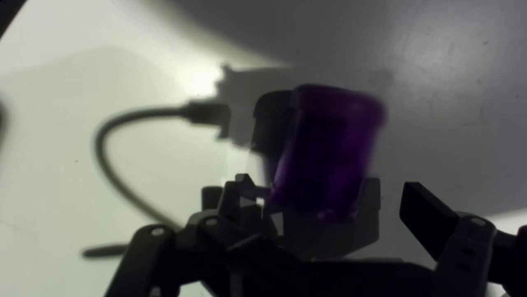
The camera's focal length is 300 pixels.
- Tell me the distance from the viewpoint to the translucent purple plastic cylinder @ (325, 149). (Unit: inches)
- 5.3 inches
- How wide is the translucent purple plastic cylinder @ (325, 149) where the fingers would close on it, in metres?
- 0.040 metres
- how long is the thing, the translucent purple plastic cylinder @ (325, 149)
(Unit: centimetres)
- 5.8 centimetres
